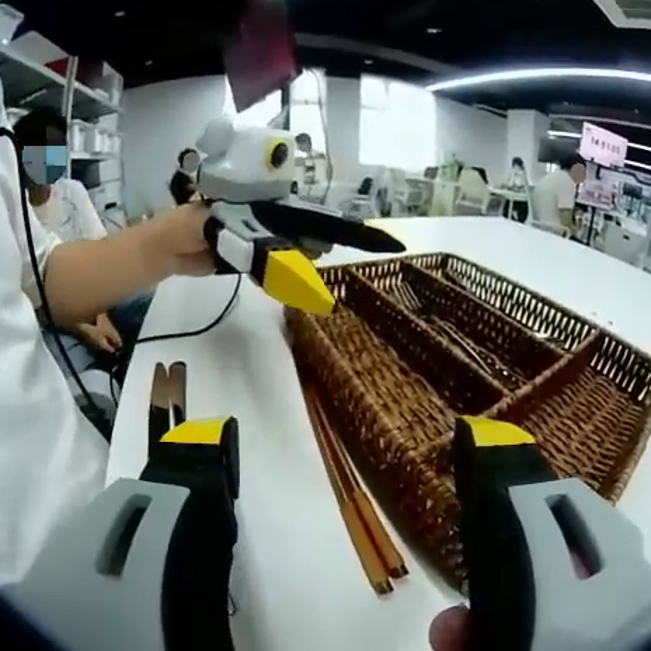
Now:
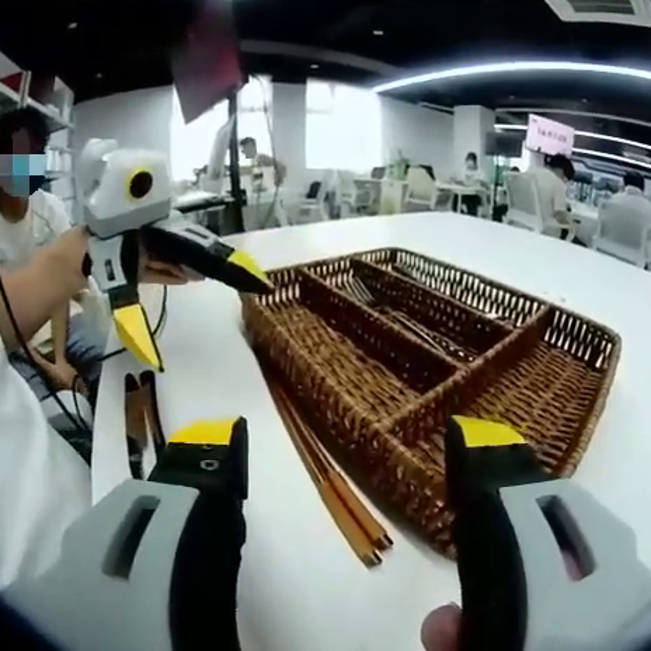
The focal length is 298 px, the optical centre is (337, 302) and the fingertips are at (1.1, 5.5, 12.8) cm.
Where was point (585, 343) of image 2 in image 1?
[631, 373]
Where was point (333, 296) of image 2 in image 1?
[379, 300]
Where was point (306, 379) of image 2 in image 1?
[343, 388]
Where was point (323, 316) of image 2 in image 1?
[367, 320]
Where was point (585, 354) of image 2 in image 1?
[629, 385]
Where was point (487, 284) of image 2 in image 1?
[539, 300]
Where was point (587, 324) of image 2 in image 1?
[635, 354]
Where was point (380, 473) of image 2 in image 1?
[407, 498]
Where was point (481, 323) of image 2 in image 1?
[531, 343]
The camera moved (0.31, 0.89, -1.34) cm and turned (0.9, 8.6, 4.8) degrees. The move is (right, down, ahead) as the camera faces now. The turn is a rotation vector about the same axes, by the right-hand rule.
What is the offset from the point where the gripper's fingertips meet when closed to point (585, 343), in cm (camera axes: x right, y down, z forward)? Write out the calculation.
Match in image 1: (631, 373)
Lens distortion: too large to triangulate
Depth by eye ≈ 22.7 cm
Right of the camera ≈ 25.8 cm
Down from the camera ≈ 4.2 cm
From the fingertips = (right, down, depth) − fingertips = (25.8, 4.2, 22.7) − (1.1, 5.5, 12.8) = (24.7, -1.3, 9.9) cm
Is that point where the fingertips would close? no
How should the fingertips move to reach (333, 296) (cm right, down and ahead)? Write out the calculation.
Match in image 1: (379, 300)
Lens distortion: small
With the camera's turn undone = (379, 300) rotated by (-0.9, -8.6, -4.8) degrees = (334, 303)
Shift in y = 303 − 296 = 7 px, too small to triangulate
Depth by eye ≈ 31.3 cm
Right of the camera = (x − centre x) × depth / focal length = (333 − 337) × 31.3 / 298 = -0.4 cm
Down from the camera = (y − centre y) × depth / focal length = (296 − 302) × 31.3 / 298 = -0.6 cm
From the fingertips = (right, down, depth) − fingertips = (-0.4, -0.6, 31.3) − (1.1, 5.5, 12.8) = (-1.5, -6.1, 18.5) cm
Is that point where the fingertips would close? no
